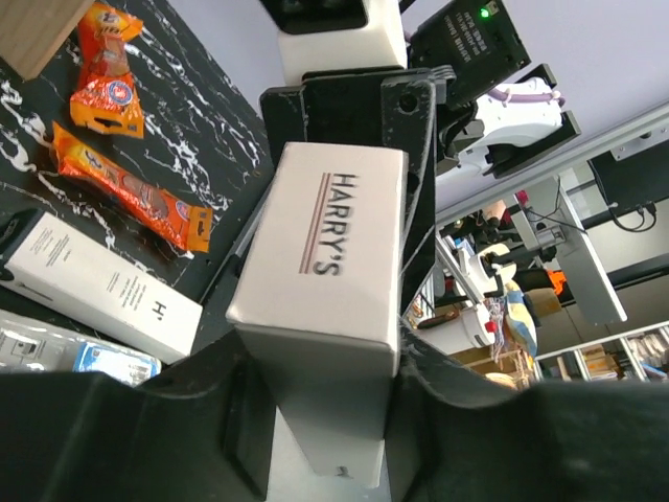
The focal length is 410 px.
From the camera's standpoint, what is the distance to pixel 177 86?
595mm

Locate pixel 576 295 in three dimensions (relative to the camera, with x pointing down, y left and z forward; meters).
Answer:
(0.093, -0.553, 0.930)

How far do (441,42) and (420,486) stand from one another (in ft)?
0.77

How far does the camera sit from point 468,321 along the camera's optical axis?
81.4 centimetres

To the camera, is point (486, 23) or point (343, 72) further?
point (486, 23)

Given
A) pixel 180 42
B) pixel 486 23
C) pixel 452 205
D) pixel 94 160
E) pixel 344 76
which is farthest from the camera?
pixel 452 205

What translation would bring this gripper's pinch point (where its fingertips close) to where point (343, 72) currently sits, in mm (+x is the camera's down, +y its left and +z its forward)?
(-104, -5, 39)

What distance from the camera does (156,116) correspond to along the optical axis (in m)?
0.53

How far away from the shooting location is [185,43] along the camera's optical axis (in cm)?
65.9

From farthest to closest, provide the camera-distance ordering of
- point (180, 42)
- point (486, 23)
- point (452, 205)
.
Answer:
point (452, 205) > point (180, 42) > point (486, 23)

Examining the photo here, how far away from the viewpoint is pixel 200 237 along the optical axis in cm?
47.0

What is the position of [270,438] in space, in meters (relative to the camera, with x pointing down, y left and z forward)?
(0.051, 0.018, 0.113)

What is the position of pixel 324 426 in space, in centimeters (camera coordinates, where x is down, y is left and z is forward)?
(5.3, 0.4, 12.5)

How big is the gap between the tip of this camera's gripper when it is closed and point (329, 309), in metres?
0.07

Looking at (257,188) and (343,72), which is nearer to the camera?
(343,72)

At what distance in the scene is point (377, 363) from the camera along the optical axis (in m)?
0.08

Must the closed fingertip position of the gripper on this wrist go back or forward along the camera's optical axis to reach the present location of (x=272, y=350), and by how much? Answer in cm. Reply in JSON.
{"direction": "back", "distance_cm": 6.4}

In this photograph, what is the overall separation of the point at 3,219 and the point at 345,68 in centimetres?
32.0

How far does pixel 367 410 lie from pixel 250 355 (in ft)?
0.12

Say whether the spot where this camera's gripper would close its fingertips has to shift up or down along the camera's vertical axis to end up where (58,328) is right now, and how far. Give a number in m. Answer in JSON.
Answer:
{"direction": "down", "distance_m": 0.041}

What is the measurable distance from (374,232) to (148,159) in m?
0.48

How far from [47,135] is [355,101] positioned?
364mm

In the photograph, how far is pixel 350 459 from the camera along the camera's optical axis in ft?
0.51

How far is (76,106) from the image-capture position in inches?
16.58

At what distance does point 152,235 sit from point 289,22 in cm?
33.9

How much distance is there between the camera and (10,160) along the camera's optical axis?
1.173ft

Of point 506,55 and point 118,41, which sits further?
point 118,41
